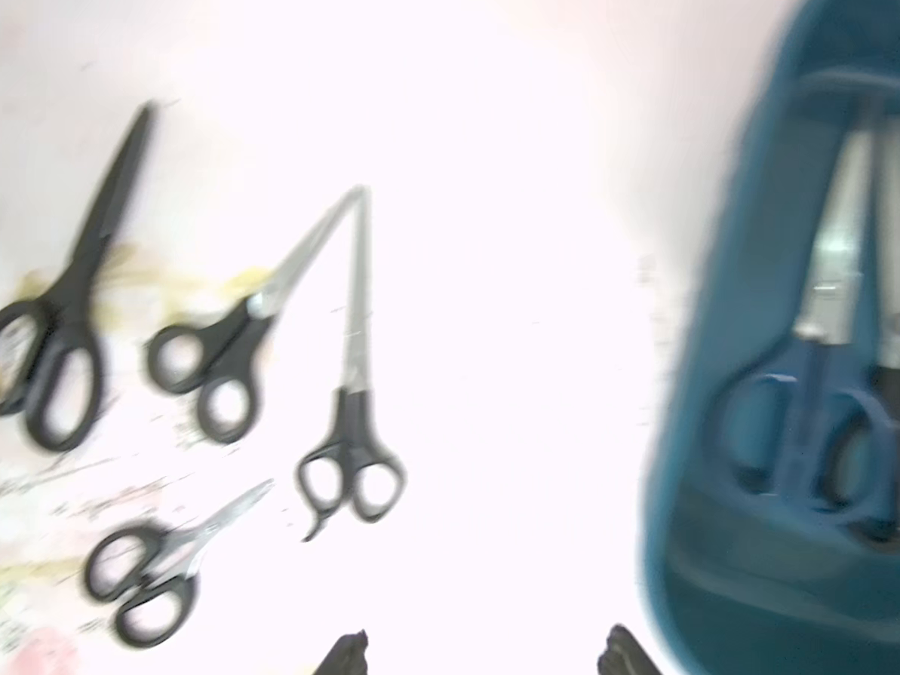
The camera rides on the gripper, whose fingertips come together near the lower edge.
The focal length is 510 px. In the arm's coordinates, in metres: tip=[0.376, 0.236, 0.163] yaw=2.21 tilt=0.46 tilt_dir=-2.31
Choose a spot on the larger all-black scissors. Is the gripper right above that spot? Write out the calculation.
Larger all-black scissors: at (59, 311)
Spot straight below the gripper: (510, 480)
Error right in the picture ≈ -0.233 m
Error up in the picture ≈ 0.074 m
Picture right, in the arm's axes = (cos(yaw), sin(yaw)) = (cos(2.21), sin(2.21)) = (-0.597, 0.803)
Picture up, in the arm's axes = (-sin(yaw), cos(yaw)) = (-0.803, -0.597)
Move = error right × picture right + error up × picture up = -0.233 × (-0.597, 0.803) + 0.074 × (-0.803, -0.597) = (0.080, -0.231) m
Goal = tip + move = (0.376, 0.236) + (0.080, -0.231) = (0.456, 0.005) m
Distance to move = √(0.080² + (-0.231)²) = 0.244 m
Lined up (within 0.02 m)? 0.244 ≥ 0.02, so no
